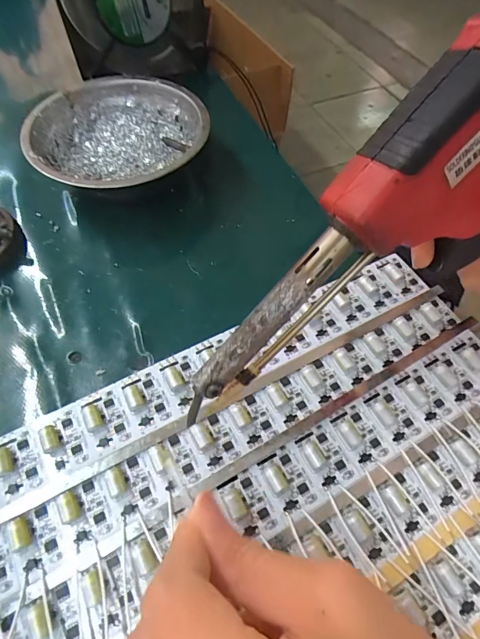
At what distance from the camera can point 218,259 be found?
267 mm

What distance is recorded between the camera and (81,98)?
31.3cm

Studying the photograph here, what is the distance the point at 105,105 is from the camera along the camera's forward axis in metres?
0.319

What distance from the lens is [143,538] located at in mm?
174

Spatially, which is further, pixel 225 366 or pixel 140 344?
pixel 140 344

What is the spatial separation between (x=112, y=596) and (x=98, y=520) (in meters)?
0.031

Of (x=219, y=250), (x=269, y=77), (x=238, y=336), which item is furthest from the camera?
(x=269, y=77)

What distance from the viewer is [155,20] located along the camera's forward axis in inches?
13.61

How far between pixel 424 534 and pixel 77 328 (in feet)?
0.710

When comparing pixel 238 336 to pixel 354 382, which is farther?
pixel 354 382

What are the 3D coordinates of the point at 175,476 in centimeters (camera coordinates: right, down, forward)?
(-3.2, 7.7, 19.0)

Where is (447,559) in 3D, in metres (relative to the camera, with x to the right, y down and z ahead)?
(0.093, 0.108, 0.174)

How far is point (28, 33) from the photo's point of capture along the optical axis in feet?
1.922

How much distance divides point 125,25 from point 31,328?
29.0 cm

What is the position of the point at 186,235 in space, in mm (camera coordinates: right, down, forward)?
(-39, -60, 278)

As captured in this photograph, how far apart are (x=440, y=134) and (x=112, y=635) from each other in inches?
8.82

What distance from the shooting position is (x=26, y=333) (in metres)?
0.235

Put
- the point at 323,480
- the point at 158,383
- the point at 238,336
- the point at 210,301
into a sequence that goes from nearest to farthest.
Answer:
the point at 238,336 → the point at 323,480 → the point at 158,383 → the point at 210,301

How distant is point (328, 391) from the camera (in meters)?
0.215

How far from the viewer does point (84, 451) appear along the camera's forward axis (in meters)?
0.196

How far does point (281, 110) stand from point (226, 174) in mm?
813

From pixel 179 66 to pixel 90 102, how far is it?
11.9 cm

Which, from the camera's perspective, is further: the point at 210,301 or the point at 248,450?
the point at 210,301
